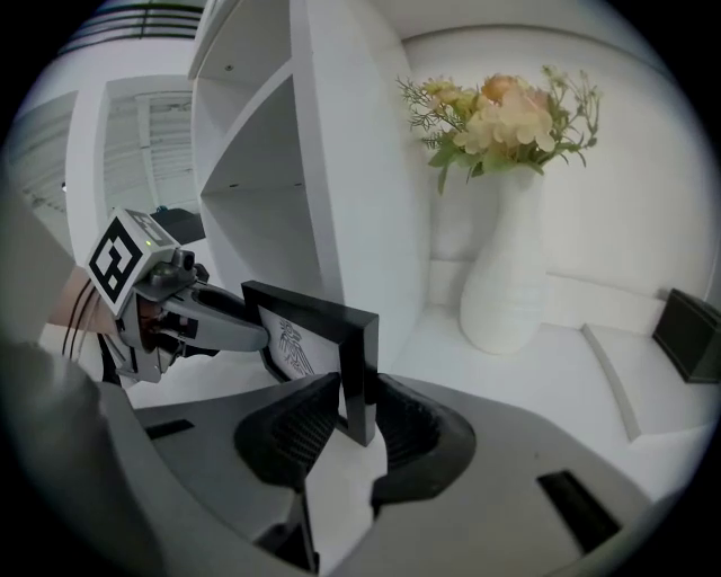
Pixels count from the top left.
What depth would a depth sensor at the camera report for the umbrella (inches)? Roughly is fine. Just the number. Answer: No umbrella in this image.
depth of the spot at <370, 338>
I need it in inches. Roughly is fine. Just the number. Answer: 4
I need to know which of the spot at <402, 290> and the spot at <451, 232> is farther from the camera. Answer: spot at <451, 232>
